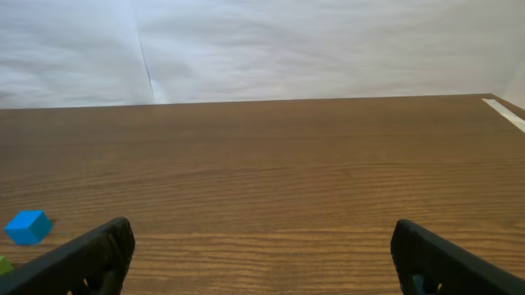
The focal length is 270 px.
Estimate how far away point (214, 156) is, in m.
0.454
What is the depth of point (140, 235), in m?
0.317
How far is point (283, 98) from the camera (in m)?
0.652
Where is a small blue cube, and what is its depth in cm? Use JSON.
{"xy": [28, 228], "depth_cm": 29.8}
